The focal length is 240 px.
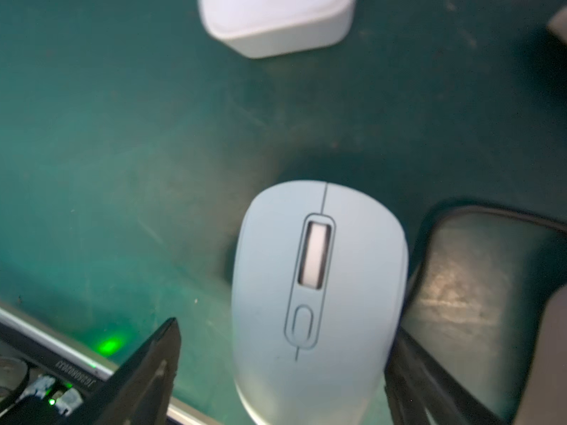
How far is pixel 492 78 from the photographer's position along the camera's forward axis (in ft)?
0.26

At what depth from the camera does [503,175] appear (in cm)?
8.5

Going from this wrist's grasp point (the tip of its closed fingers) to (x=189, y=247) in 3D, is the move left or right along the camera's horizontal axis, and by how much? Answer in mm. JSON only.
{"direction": "left", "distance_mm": 45}

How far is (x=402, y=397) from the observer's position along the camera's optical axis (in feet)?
0.28

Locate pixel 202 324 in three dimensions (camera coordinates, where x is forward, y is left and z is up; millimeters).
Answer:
(133, 45, -58)

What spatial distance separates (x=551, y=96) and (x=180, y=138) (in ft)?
0.45

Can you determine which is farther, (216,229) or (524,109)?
(216,229)

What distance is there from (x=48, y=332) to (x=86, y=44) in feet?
0.60

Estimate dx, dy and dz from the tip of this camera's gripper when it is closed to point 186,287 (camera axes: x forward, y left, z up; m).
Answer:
(0.033, 0.049, 0.009)

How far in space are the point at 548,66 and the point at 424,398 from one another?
103 millimetres

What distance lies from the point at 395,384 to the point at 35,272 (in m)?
0.23

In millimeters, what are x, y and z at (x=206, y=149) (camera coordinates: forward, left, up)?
(108, 36, 27)

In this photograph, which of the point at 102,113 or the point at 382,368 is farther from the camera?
the point at 102,113

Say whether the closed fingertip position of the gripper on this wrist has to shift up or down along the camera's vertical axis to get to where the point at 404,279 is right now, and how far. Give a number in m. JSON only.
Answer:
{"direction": "up", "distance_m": 0.027}

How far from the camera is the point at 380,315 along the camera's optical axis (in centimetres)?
7.7

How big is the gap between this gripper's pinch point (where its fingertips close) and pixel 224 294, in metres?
0.04

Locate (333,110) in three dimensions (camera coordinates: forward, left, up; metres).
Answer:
(0.093, -0.019, 0.037)

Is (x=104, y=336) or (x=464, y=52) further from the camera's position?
(x=104, y=336)

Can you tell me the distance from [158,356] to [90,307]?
10.7cm

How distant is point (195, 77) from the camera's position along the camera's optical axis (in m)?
0.10

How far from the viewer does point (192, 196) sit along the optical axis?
0.378ft

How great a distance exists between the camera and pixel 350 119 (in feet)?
0.30

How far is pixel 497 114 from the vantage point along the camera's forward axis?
0.08m

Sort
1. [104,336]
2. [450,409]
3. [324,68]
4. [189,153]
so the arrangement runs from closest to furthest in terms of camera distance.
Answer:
[450,409], [324,68], [189,153], [104,336]

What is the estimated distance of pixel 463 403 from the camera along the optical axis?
67 mm

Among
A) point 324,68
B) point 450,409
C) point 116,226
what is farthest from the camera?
point 116,226

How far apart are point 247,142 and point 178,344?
0.08 metres
